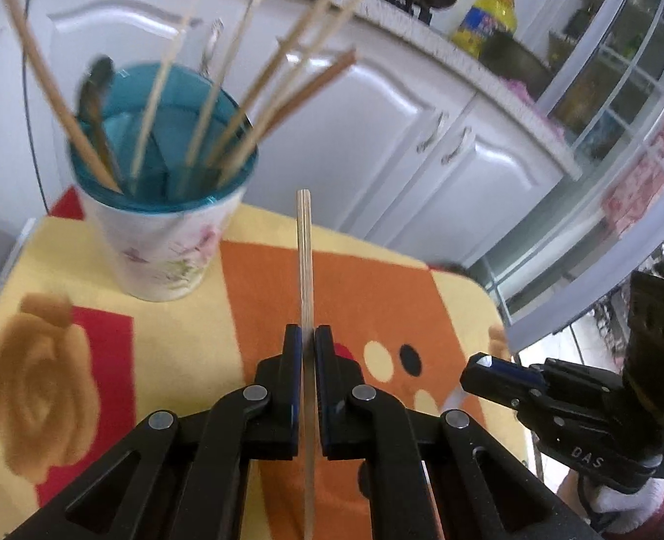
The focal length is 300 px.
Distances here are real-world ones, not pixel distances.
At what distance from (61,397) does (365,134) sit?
0.605 metres

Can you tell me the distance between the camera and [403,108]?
1.664 feet

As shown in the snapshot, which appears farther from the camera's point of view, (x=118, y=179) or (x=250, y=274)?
(x=250, y=274)

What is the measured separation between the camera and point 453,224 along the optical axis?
801 mm

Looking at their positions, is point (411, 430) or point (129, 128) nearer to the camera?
point (411, 430)

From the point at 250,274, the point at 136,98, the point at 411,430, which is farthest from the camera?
the point at 250,274

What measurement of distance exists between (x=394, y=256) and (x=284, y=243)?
0.475ft

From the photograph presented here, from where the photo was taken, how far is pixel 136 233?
13.3 cm

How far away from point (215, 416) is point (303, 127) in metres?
0.549

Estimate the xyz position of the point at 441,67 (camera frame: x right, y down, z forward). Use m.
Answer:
(0.207, -0.361, 0.432)

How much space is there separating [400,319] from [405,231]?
53.2 cm

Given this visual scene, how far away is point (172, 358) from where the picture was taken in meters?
0.192

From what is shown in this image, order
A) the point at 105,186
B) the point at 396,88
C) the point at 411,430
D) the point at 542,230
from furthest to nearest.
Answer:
the point at 542,230, the point at 396,88, the point at 105,186, the point at 411,430

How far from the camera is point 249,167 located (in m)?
0.169

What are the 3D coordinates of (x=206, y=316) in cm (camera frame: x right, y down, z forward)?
(-9.9, 3.7, 22.4)

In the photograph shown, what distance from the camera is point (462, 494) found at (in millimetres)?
48

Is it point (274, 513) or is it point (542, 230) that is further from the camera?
point (542, 230)

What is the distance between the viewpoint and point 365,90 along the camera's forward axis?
1.543 feet

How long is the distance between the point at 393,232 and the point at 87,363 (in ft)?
2.474

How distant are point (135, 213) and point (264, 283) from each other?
15.4cm

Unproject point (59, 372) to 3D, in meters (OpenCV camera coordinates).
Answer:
(-0.189, 0.075, 0.138)

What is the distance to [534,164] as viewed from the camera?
2.069 feet

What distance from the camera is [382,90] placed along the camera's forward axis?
1.548 ft
